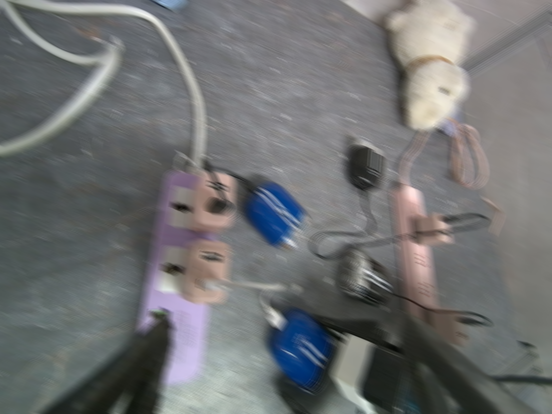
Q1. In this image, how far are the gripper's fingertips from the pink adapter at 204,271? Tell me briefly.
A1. About 0.088 m.

